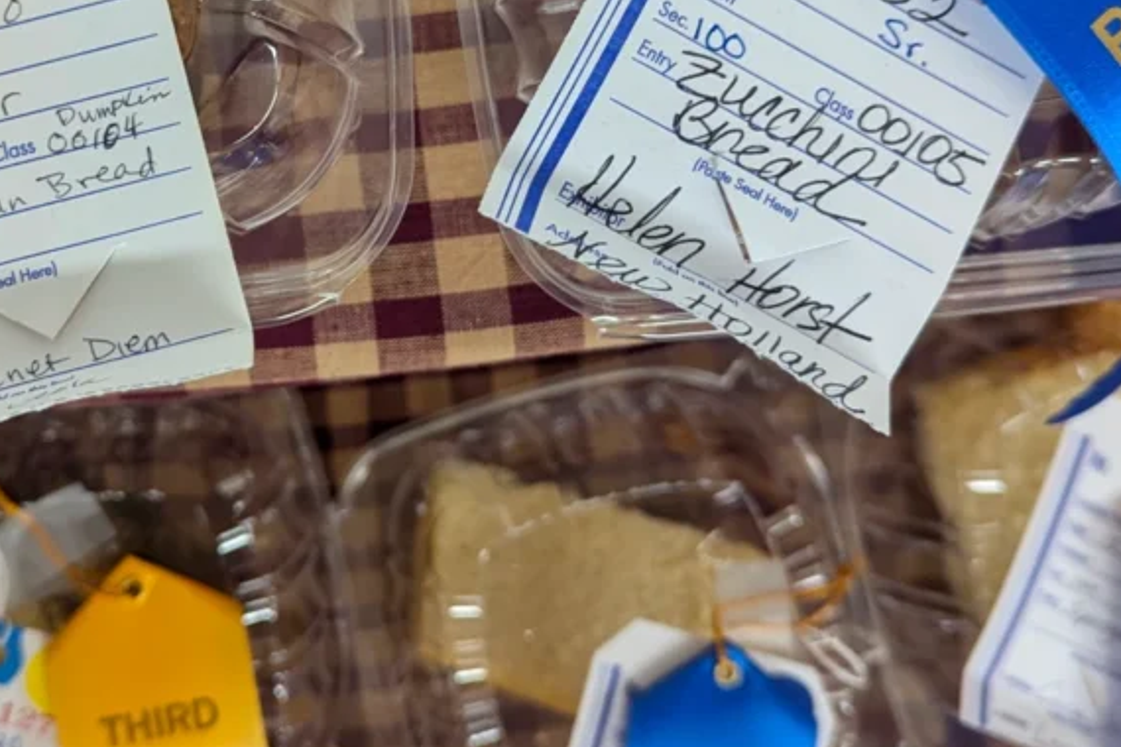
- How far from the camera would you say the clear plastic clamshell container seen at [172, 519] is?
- 409 millimetres
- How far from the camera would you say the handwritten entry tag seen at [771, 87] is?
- 312 millimetres
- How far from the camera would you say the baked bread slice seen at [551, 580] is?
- 412 millimetres
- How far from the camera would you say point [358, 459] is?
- 437 millimetres
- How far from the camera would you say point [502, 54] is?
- 360 millimetres
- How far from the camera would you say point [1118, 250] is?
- 372 millimetres
